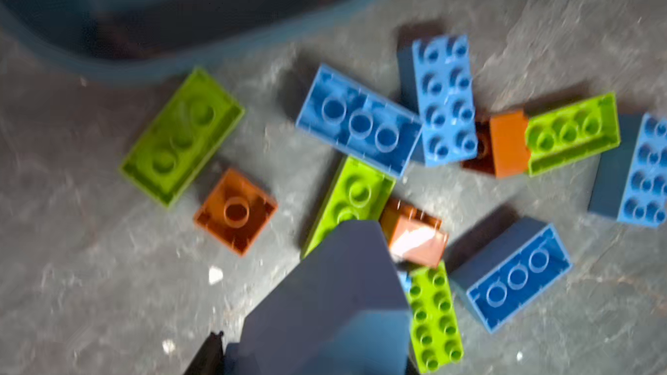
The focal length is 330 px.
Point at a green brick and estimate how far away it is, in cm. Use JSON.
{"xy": [363, 187], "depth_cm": 19.5}
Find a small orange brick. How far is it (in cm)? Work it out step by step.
Pixel: (238, 210)
Opposite edges: (217, 238), (255, 185)
Size in the image = √((255 - 217)² + (238 - 185)²) = 65 px
Real size ≈ 3.2 cm
Distance from the camera = focal length · real size / size in the image = 330 · 3.2 / 65 = 16.2 cm
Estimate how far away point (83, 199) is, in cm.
18.1
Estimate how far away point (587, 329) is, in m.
0.237
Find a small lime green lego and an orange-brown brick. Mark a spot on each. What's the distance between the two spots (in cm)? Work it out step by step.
Small lime green lego: pixel (182, 138), depth ≈ 17.6 cm
Orange-brown brick: pixel (415, 234), depth ≈ 17.8 cm
Offset in the image plane ≈ 13.3 cm
Depth offset = 17.8 - 17.6 = 0.2 cm
Total distance = √(offset in the image plane² + depth offset²) = √(13.3² + 0.2²) = 13.3 cm
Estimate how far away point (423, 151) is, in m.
0.186
